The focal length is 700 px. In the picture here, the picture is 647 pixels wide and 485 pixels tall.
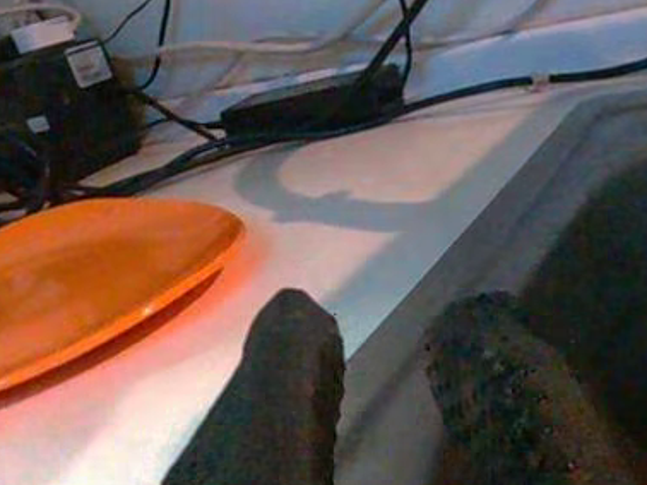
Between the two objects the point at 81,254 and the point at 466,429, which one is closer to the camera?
the point at 466,429

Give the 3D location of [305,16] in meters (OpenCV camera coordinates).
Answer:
(-0.014, -0.172, 0.532)

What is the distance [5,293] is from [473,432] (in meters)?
0.30

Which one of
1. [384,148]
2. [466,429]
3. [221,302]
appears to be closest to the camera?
[466,429]

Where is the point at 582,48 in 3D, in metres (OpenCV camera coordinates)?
(0.163, -0.121, 0.434)

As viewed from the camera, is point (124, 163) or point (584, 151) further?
point (124, 163)

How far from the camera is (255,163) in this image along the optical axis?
0.48 meters

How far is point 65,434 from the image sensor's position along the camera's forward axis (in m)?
0.21

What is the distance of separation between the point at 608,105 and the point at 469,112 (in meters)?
0.10

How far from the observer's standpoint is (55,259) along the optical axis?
356 millimetres

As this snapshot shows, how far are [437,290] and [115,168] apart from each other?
437 mm

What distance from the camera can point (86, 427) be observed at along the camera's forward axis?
0.21 m

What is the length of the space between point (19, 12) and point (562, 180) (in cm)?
57.2

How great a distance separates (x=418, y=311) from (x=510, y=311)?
0.414 ft

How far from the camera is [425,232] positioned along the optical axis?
290 millimetres

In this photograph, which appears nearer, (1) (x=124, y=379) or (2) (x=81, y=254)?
(1) (x=124, y=379)

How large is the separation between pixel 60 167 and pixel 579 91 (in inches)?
16.29

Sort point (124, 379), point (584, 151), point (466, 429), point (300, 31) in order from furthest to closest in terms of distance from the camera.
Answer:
point (300, 31) > point (584, 151) > point (124, 379) > point (466, 429)

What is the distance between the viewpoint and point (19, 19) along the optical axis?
68.2cm

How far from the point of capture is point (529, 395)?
7.2 cm

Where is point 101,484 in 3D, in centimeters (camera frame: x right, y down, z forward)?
(-6.1, 6.6, 18.4)

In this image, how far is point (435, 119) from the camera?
0.46m

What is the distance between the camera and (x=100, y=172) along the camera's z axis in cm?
61.0
